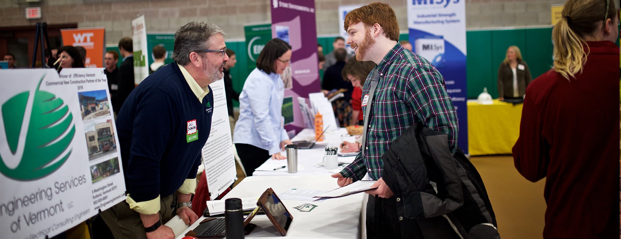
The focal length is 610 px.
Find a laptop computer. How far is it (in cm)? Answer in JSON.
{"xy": [262, 206], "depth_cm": 210.3}
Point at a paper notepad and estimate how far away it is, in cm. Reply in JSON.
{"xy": [349, 189], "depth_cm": 227.0}
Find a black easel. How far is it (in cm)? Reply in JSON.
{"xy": [43, 38], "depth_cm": 268.0}
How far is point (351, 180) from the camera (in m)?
2.48
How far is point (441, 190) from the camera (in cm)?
206.5
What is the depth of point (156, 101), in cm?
205.6
